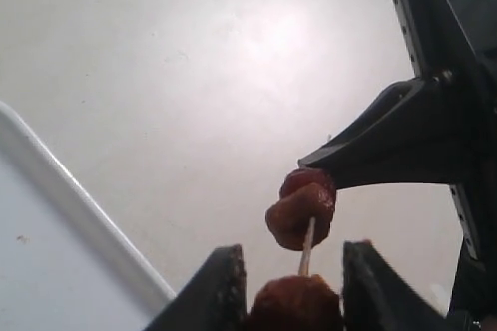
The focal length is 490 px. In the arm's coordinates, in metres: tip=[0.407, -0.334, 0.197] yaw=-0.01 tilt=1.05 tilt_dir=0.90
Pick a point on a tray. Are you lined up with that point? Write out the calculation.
Tray: pixel (62, 290)
Spot straight below the gripper: (292, 279)
Error right in the picture ≈ 0.038 m (as if seen from straight overhead; perspective puts the point's pixel left of the landing spot)
Error up in the picture ≈ 0.016 m (as if seen from straight overhead; perspective puts the point's pixel below the landing spot)
Picture right, in the arm's axes = (cos(yaw), sin(yaw)) = (cos(-0.01), sin(-0.01)) = (1.000, -0.010)
Picture up, in the arm's axes = (-sin(yaw), cos(yaw)) = (0.010, 1.000)
Move = error right * picture right + error up * picture up = 0.038 * (1.000, -0.010) + 0.016 * (0.010, 1.000) = (0.038, 0.016) m
Target = tip + move = (0.407, -0.334) + (0.038, 0.016) = (0.445, -0.318) m
Distance to move = sqrt(0.038^2 + 0.016^2) = 0.041 m
Lined up (within 0.02 m)? 0.041 >= 0.02, so no
